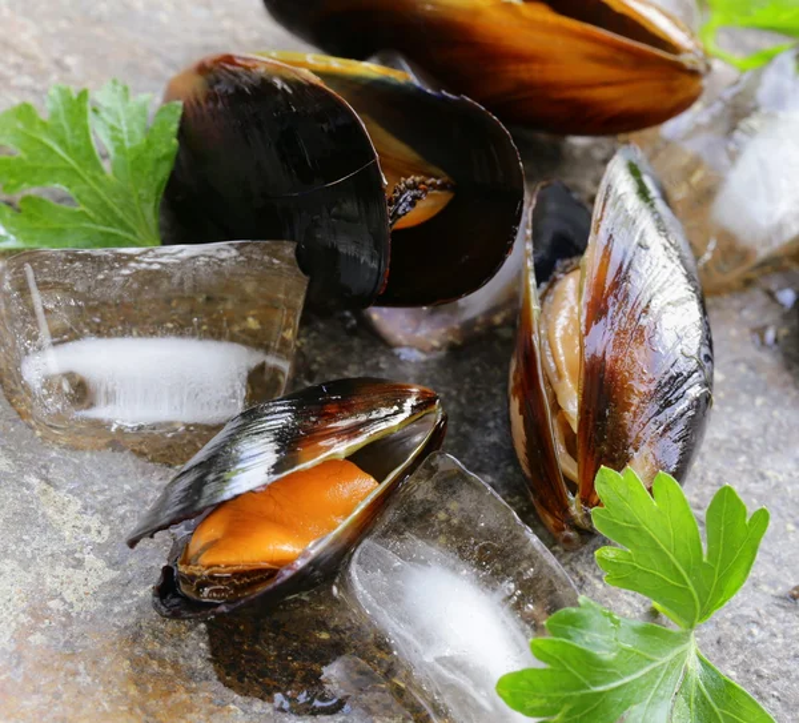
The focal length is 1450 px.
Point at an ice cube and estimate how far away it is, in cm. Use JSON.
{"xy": [149, 377], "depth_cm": 21.8}
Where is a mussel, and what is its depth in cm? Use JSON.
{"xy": [606, 346], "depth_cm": 20.9}
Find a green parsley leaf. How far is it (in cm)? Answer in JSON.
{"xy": [675, 545], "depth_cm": 19.1}
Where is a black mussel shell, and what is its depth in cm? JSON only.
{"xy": [346, 219], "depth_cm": 21.4}
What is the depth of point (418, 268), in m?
0.229
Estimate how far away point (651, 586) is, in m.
0.193
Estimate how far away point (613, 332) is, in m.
0.210
